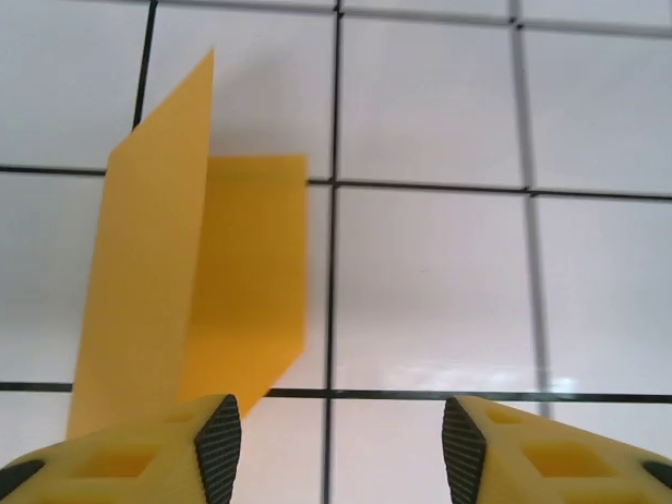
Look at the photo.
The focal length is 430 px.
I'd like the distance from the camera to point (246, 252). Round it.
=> Estimated at 20 centimetres.
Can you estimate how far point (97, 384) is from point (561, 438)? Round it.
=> About 17 centimetres apart.
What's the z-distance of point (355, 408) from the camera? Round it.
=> Somewhere near 19 centimetres.
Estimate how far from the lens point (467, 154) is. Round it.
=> Point (467, 154) sits about 22 centimetres away.
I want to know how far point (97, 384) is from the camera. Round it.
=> 17 centimetres or so.
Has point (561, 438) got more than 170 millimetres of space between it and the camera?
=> no
